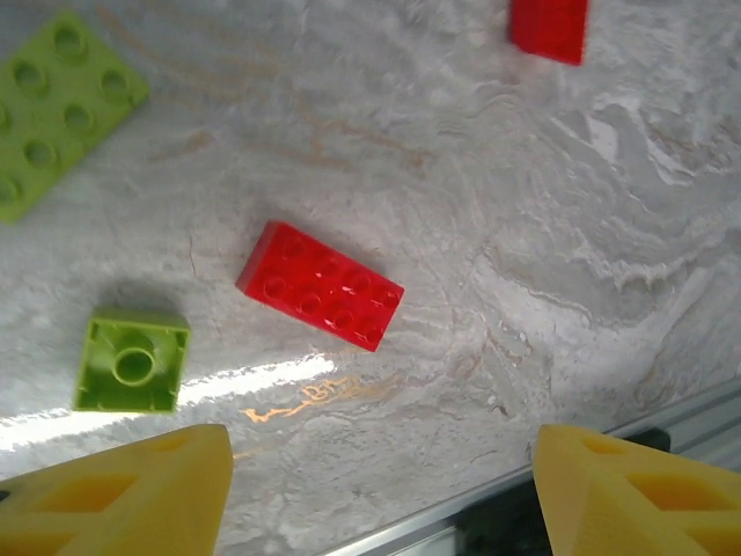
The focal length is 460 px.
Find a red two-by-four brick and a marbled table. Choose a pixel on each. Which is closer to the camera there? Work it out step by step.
Red two-by-four brick: at (321, 286), depth: about 18.3 cm
Marbled table: at (579, 232), depth: about 27.6 cm
Comparison: 18.3 < 27.6
Answer: red two-by-four brick
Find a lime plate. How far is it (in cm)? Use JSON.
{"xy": [58, 110], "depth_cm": 14.2}
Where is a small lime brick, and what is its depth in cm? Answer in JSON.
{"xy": [131, 363], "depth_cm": 15.7}
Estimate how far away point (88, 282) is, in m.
0.16
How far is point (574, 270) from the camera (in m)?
0.28
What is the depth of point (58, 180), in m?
0.15
